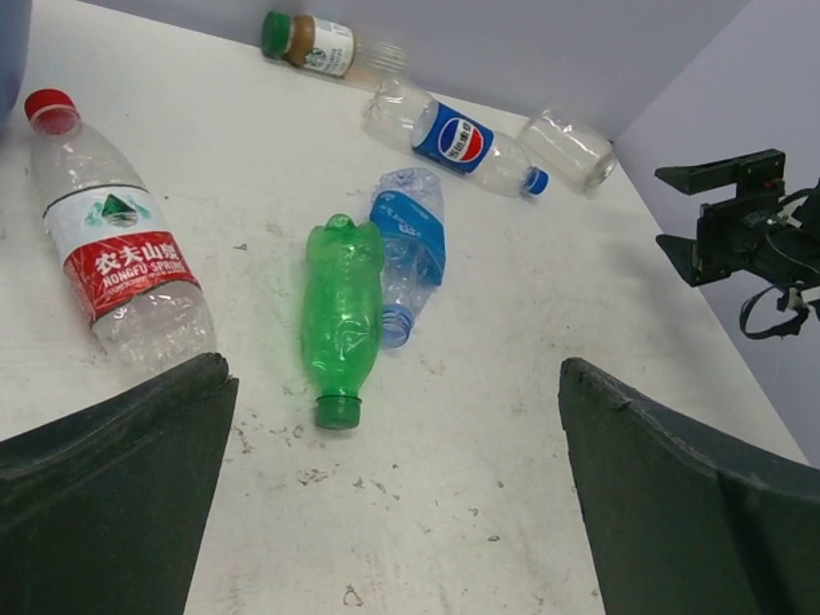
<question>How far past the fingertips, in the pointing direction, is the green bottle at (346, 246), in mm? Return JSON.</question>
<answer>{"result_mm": 226}</answer>
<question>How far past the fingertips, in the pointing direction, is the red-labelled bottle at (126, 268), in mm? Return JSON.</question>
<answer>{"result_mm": 153}</answer>
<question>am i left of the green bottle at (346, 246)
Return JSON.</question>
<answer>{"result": false}</answer>
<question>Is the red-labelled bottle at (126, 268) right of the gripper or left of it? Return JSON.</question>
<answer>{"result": "left"}</answer>
